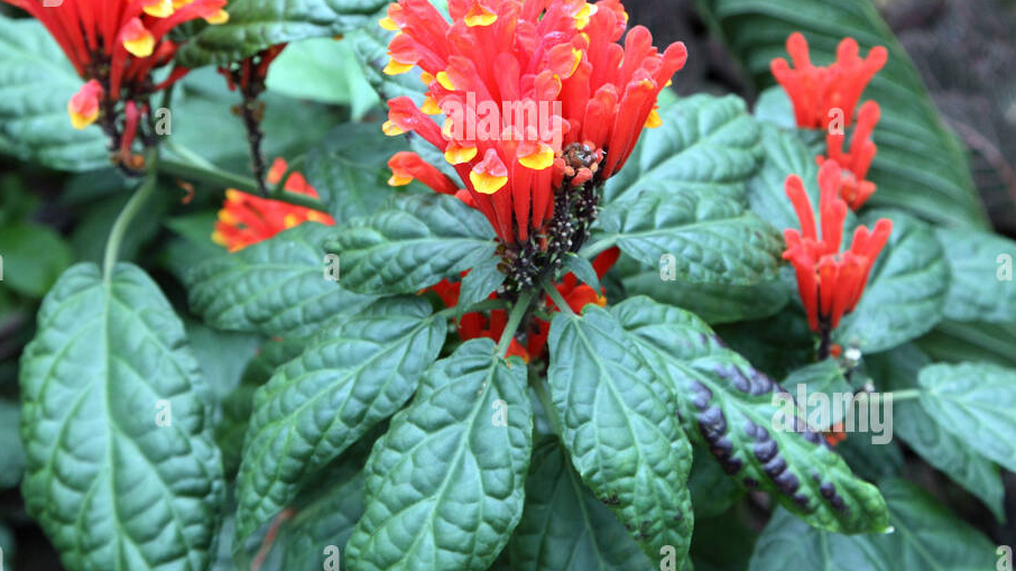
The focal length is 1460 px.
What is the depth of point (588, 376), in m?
0.419
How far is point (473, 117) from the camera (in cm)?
40.2
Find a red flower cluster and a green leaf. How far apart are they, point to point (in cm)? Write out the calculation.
Red flower cluster: pixel (520, 89), depth ≈ 40.8 cm
Green leaf: pixel (120, 442), depth ≈ 45.4 cm
Difference across the image ≈ 16.4 cm
Depth difference = 45.4 - 40.8 = 4.6 cm
Straight-line distance = √(difference across the image² + depth difference²) = √(16.4² + 4.6²) = 17.0 cm
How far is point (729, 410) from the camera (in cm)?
42.2
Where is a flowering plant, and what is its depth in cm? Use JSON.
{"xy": [500, 292], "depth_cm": 46.1}
